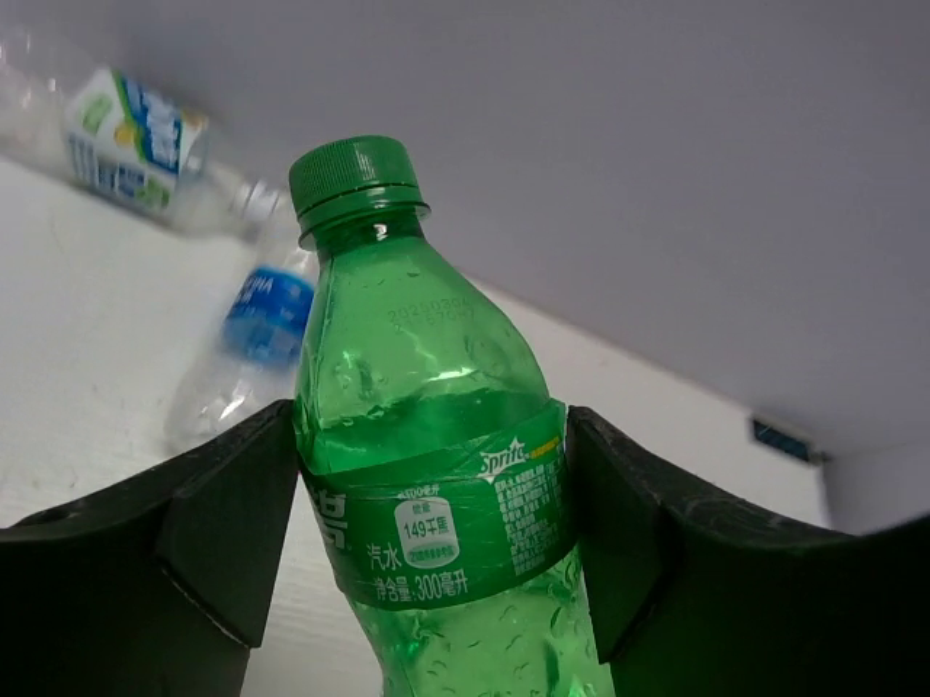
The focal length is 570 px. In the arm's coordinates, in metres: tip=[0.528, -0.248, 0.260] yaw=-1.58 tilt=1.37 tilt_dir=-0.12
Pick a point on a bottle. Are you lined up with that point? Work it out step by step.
Bottle: pixel (430, 427)
Where the gripper would land, going straight down: (433, 418)
Offset right in the image: about -0.018 m
Offset up in the image: about -0.016 m
Image right, in the arm's axes = (cos(yaw), sin(yaw)) = (cos(-1.58), sin(-1.58)) = (-0.009, -1.000)
Image up, in the arm's axes = (-sin(yaw), cos(yaw)) = (1.000, -0.009)
Move = offset right * image right + offset up * image up = -0.018 * (-0.009, -1.000) + (-0.016) * (1.000, -0.009) = (-0.016, 0.018) m
Goal = tip + move = (0.528, -0.248) + (-0.016, 0.018) = (0.512, -0.230) m
Length of the move = sqrt((-0.016)^2 + 0.018^2) = 0.024 m
Lined up (within 0.02 m)? 0.024 >= 0.02, so no
